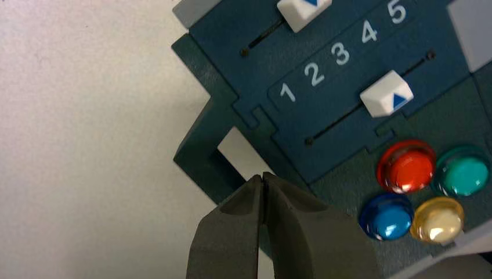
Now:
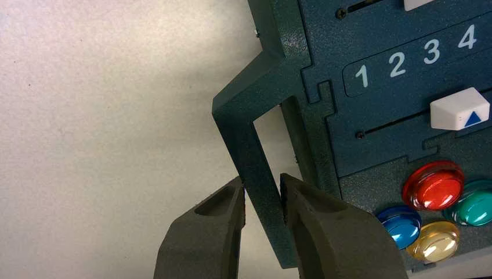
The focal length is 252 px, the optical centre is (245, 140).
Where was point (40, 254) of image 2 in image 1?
[16, 214]
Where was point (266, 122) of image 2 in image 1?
hidden
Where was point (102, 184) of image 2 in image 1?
[83, 122]
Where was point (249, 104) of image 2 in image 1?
moved
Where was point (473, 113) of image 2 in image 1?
moved
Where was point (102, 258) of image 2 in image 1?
[84, 219]
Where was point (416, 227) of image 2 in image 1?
moved
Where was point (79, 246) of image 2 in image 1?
[59, 203]
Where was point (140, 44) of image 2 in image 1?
out of view
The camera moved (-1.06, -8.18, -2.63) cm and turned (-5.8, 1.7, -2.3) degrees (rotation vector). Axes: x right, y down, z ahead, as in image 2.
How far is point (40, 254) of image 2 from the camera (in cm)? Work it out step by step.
Match in image 1: (16, 214)
Lens distortion: small
Corrected for the turn = (16, 214) rotated by (5.8, -1.7, 2.3) degrees = (5, 179)
Shift in y = 179 - 254 = -75 px
Pixels from centre = 179 - 140 = 39 px
Depth = (focal length * move down - pixels from centre * move ahead) / shift = (252 * (-8.18) - 39 * (-2.63)) / (-75) = (-2061.36 - (-102.57)) / (-75) = -1958.79 / (-75) = 26.1 cm
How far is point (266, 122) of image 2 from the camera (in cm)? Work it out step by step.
Match in image 1: hidden, so can't triangulate
Depth ≈ 21.8 cm
